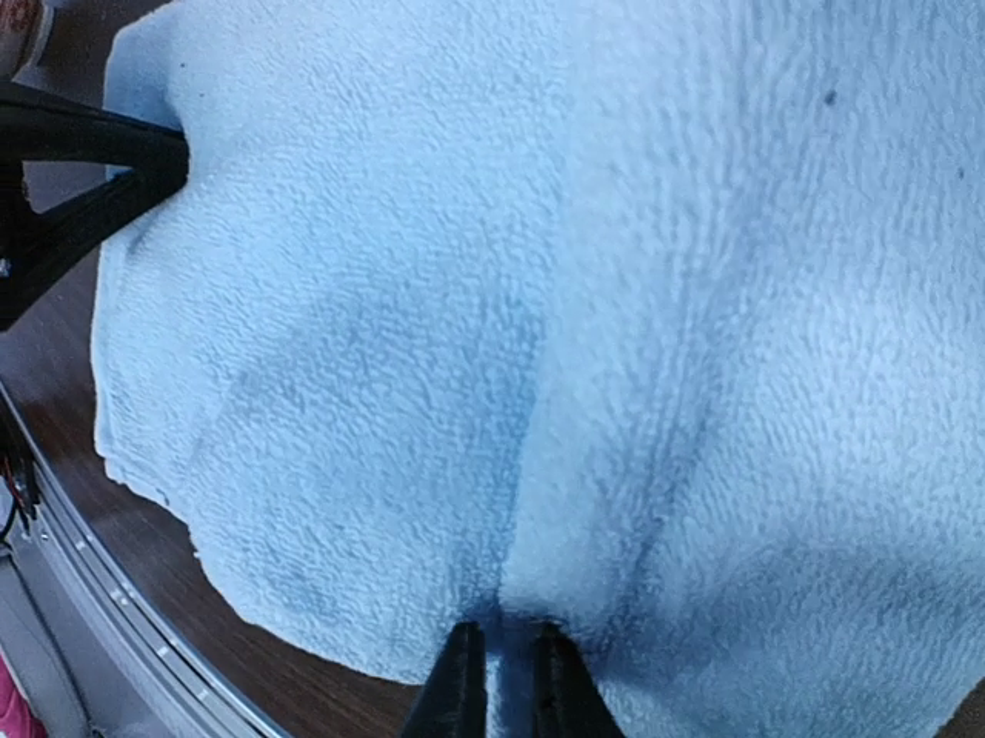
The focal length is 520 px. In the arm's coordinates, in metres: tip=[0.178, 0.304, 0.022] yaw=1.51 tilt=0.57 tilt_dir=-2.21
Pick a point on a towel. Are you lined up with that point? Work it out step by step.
Towel: at (531, 311)
Spot straight below the gripper: (508, 645)
Offset right in the picture ≈ 0.006 m
Offset up in the picture ≈ 0.063 m
Picture right, in the arm's axes = (cos(yaw), sin(yaw)) = (cos(1.51), sin(1.51)) = (0.061, 0.998)
Picture up, in the arm's axes = (-sin(yaw), cos(yaw)) = (-0.998, 0.061)
Move = offset right · picture right + offset up · picture up = 0.006 · (0.061, 0.998) + 0.063 · (-0.998, 0.061) = (-0.063, 0.010) m
New position = tip + move = (0.178, 0.304) + (-0.063, 0.010) = (0.115, 0.314) m
Length of the move = √((-0.063)² + 0.010²) = 0.064 m
Lined up (within 0.02 m)? 0.064 ≥ 0.02, so no
